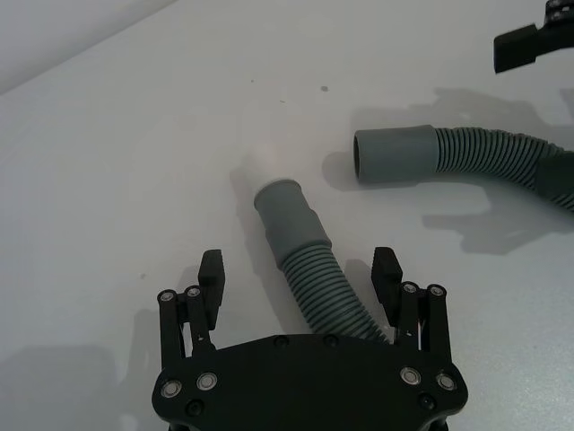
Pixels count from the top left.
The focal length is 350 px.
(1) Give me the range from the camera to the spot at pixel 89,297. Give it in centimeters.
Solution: 16.7 cm
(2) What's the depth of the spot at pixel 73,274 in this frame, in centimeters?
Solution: 17.3 cm
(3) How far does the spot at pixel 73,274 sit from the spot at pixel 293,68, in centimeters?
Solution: 17.9 cm
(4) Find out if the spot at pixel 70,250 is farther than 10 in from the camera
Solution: No
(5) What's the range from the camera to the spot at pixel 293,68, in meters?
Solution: 0.234 m
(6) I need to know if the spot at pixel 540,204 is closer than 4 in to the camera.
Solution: No
